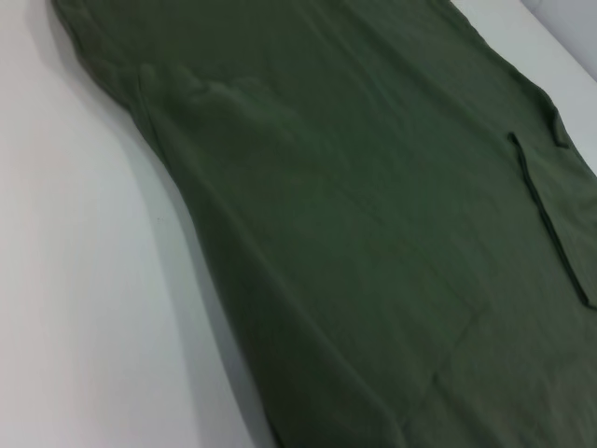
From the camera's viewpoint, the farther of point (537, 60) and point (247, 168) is point (537, 60).
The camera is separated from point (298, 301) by 9.6 in.
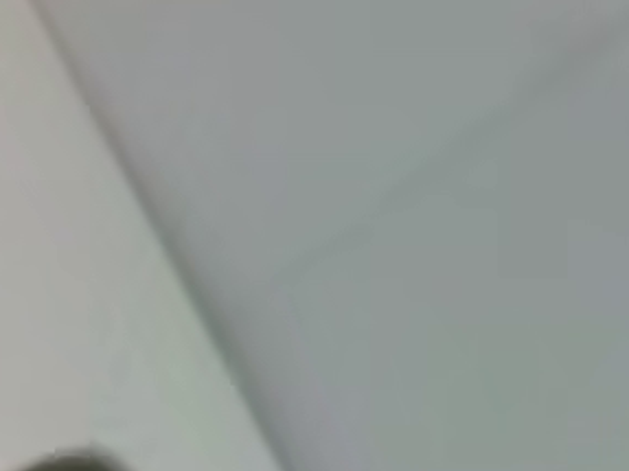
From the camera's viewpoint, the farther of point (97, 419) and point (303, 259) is point (303, 259).
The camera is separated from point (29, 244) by 24.5 in.
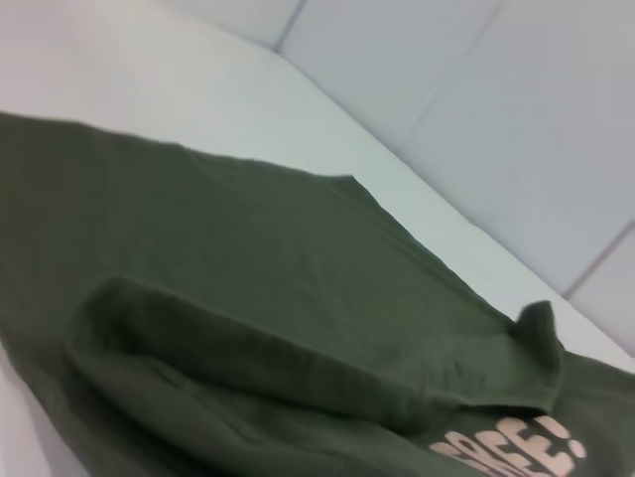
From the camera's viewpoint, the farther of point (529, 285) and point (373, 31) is point (373, 31).
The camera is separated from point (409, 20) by 42.8 in.
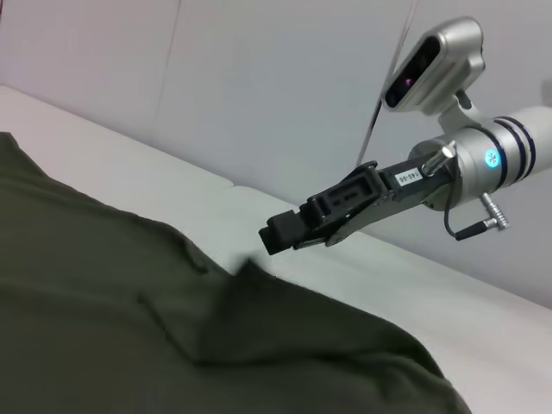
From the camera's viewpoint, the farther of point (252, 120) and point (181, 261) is point (252, 120).
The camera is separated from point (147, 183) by 29.4 in.
